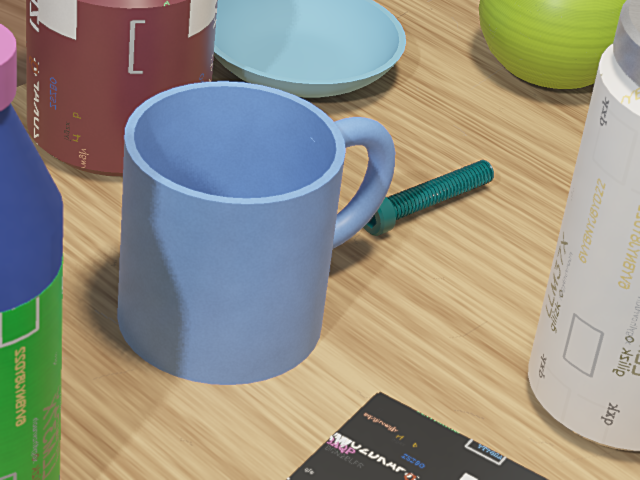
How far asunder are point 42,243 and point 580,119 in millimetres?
351

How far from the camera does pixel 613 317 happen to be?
51.5 centimetres

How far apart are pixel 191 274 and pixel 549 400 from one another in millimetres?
127

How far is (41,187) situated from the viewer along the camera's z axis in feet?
1.394

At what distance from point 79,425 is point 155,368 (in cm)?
3.8

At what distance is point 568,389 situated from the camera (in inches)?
21.27

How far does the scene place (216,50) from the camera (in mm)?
693

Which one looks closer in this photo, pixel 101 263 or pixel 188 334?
pixel 188 334

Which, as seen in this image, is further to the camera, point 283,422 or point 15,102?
point 15,102

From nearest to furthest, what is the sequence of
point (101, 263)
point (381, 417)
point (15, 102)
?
point (381, 417) < point (101, 263) < point (15, 102)

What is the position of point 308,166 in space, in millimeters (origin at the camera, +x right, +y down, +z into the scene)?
(-4, -25, 571)

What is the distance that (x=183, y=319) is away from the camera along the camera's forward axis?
1.775 ft

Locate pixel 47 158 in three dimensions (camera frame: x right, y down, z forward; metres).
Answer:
(-0.108, -0.032, 0.652)

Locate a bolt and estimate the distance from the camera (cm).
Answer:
(428,195), 64.0 cm

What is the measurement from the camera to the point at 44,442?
46.7cm

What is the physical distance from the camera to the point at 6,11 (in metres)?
0.742

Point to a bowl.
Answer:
(307, 43)

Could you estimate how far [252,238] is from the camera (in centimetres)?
52.0

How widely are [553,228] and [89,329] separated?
19.2 cm
